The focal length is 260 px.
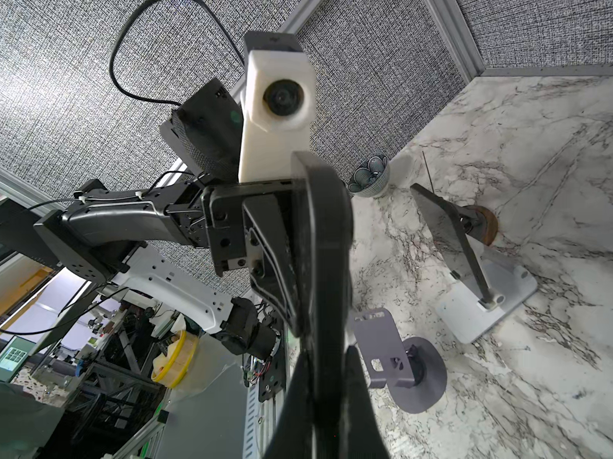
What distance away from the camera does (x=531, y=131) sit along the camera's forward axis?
1.345ft

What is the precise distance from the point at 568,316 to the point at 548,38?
50.2 cm

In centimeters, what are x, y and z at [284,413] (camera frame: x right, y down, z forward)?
(-0.5, 4.4, 6.8)

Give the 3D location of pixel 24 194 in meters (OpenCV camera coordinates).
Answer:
(-0.740, -0.086, 0.702)

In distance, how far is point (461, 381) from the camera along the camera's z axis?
295 millimetres

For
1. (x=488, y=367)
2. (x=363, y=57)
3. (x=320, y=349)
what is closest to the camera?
(x=320, y=349)

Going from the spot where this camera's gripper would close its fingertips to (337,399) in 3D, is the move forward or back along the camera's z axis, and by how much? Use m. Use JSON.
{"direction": "back", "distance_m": 0.023}

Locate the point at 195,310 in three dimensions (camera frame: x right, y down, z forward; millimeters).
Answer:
(-201, 137, 483)

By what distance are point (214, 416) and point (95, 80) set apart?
78.0 cm

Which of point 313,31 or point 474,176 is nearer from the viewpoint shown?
point 474,176

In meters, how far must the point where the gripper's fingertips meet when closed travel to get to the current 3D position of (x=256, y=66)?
0.124

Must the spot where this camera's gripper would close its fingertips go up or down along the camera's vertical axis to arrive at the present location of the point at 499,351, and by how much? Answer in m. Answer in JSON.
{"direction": "down", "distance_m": 0.081}

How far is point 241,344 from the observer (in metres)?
0.531

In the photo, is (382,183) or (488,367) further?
(382,183)

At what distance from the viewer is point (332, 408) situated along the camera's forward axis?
7.3 centimetres

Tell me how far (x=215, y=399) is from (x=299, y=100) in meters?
0.728

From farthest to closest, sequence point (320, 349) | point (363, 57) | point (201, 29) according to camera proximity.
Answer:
point (363, 57) > point (201, 29) > point (320, 349)

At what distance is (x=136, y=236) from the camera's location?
0.337 meters

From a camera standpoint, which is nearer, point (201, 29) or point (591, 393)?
point (591, 393)

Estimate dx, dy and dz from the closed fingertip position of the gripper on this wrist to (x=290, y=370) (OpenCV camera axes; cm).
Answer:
(-3.4, 21.1, 41.8)

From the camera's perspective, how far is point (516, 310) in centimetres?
29.2

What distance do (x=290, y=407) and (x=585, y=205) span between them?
0.417 m

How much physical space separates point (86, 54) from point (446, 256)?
32.13 inches

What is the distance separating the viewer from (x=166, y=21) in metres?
0.564

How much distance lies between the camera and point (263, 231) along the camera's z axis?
0.467 feet

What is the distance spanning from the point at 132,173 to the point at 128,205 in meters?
0.471

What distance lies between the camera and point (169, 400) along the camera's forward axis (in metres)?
0.846
